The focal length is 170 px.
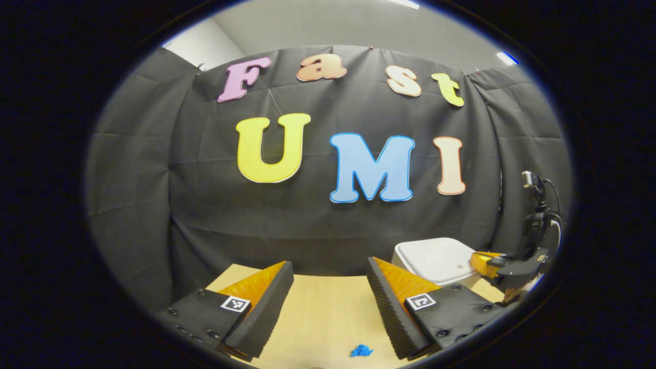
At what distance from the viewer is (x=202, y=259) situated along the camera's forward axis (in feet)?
2.379

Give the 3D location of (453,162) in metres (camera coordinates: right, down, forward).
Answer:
(0.716, -0.166, 0.717)

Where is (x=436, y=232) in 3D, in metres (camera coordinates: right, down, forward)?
(0.614, 0.282, 0.741)

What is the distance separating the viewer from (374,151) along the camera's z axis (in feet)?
2.369

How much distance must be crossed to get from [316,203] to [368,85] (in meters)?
0.760

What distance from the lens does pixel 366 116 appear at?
71.5cm

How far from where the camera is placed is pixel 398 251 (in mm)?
378

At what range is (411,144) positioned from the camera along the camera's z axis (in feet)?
2.367

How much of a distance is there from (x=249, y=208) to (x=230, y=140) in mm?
406

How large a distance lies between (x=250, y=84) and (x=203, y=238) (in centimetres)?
105.4

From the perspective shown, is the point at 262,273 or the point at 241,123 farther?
the point at 241,123

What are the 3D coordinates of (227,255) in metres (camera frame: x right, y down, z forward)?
(-0.562, 0.433, 0.731)

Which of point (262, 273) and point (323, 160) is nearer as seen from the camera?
point (262, 273)

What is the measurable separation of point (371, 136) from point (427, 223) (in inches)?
23.11

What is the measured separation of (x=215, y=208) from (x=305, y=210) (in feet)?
1.604

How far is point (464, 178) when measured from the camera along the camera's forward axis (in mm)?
724

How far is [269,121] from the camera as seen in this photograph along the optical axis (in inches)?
27.84

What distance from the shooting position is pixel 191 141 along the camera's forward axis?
27.54 inches

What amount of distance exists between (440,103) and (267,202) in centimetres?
120.0

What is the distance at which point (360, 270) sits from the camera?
2.434 ft
